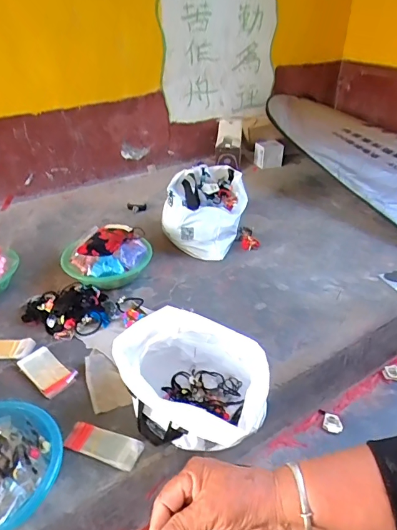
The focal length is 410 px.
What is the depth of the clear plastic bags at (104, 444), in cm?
73.0
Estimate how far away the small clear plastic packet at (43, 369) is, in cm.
85.8
